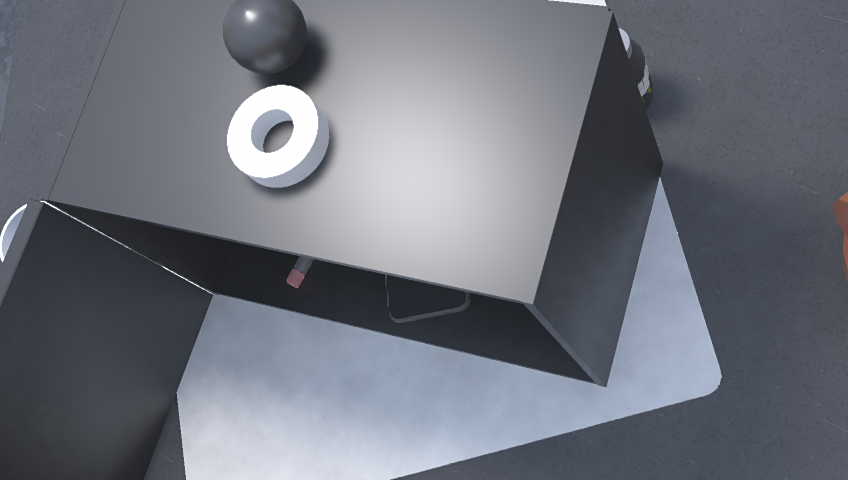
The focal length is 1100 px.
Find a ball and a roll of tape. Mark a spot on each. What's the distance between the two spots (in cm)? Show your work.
Ball: pixel (264, 34), depth ≈ 71.8 cm
Roll of tape: pixel (294, 152), depth ≈ 71.8 cm
Difference in the image plane ≈ 8.0 cm
Depth difference = 71.8 - 71.8 = 0.0 cm
Straight-line distance = √(difference in the image plane² + depth difference²) = √(8.0² + 0.0²) = 8.0 cm
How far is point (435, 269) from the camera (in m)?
0.68
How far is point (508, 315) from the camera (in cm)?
91.8
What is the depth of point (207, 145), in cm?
76.6
